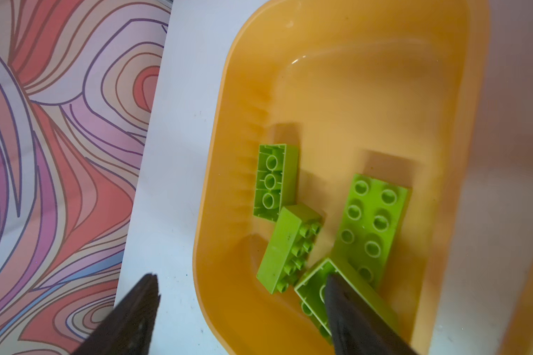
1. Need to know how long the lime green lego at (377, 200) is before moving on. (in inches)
Approximately 2.2 inches
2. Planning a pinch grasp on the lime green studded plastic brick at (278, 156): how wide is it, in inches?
Approximately 1.5 inches
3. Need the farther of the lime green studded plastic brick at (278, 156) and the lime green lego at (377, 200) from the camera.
The lime green studded plastic brick
